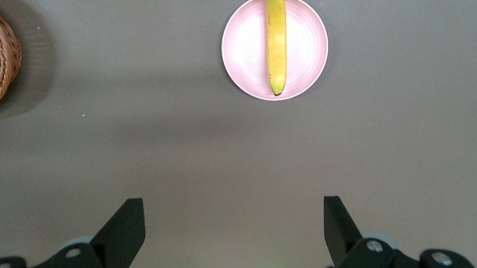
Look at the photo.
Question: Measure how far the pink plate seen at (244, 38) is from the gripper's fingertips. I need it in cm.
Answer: about 43.7 centimetres

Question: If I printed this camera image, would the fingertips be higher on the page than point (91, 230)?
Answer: yes

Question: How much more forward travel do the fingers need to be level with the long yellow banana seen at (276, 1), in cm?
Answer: about 35.9 centimetres

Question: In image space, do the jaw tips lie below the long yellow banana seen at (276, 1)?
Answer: yes

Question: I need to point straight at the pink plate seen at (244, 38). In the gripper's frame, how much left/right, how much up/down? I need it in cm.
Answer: 0.3 centimetres to the left, 11.1 centimetres up

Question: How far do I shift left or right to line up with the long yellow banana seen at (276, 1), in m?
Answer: 0.050 metres to the right

